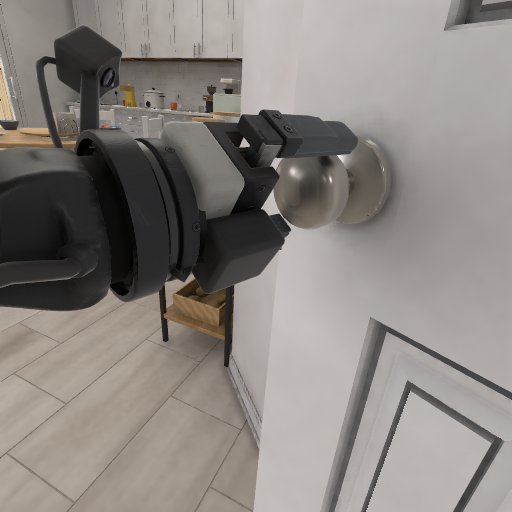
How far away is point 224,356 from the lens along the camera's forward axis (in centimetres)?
134.5

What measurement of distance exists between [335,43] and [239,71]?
4.287 m

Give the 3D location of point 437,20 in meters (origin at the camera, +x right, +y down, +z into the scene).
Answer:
(0.100, -0.130, 0.175)

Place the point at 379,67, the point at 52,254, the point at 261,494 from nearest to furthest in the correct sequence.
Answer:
the point at 52,254 < the point at 379,67 < the point at 261,494

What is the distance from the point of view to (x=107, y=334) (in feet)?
4.947

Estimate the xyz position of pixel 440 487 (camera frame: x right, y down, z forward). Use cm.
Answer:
(14.2, 17.8, 24.5)

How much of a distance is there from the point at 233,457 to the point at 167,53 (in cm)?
437.2

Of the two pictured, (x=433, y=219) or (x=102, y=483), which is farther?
(x=102, y=483)

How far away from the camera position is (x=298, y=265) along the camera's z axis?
301 mm

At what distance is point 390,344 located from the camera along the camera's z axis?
25.9 centimetres

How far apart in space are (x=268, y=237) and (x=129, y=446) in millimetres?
1160

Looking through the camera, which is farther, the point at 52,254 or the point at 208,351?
the point at 208,351

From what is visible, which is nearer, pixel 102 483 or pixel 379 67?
pixel 379 67

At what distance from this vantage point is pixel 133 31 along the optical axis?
3.998 metres

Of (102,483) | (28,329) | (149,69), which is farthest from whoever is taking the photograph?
(149,69)

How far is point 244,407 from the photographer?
3.833 feet

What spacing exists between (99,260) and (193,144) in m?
0.058

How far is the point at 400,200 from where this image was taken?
0.214 m

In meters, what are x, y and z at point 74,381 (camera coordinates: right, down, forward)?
(-0.712, 0.492, 1.249)

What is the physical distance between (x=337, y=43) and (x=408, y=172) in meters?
0.104

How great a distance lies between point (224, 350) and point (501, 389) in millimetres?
1202

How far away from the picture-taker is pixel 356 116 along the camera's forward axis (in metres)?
0.223

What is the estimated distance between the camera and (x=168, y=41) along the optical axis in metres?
3.841
